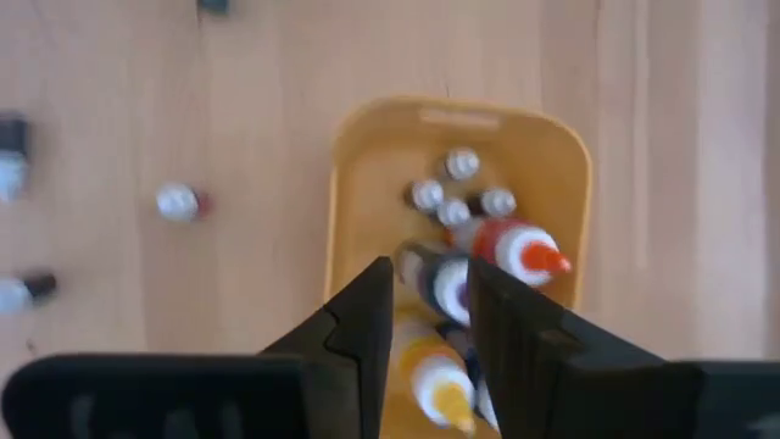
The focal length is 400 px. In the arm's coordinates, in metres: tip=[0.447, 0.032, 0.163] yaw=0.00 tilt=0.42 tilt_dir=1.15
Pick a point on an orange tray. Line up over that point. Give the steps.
Orange tray: pixel (399, 134)
Going straight down, the gripper lands at: (362, 251)
Offset right in the image ~ 0.022 m
Offset up in the image ~ 0.078 m
Image right, in the arm's axes = (cos(yaw), sin(yaw)) = (cos(0.00), sin(0.00)) = (1.000, 0.000)
Image up, in the arm's axes = (-sin(yaw), cos(yaw)) = (0.000, 1.000)
Move = offset right * image right + offset up * image up = 0.022 * (1.000, 0.000) + 0.078 * (0.000, 1.000) = (0.022, 0.078) m
Target = tip + move = (0.447, 0.032) + (0.022, 0.078) = (0.469, 0.110) m
Distance to move = sqrt(0.022**2 + 0.078**2) = 0.081 m
Lined up before moving (within 0.02 m)? 0.081 >= 0.02, so no
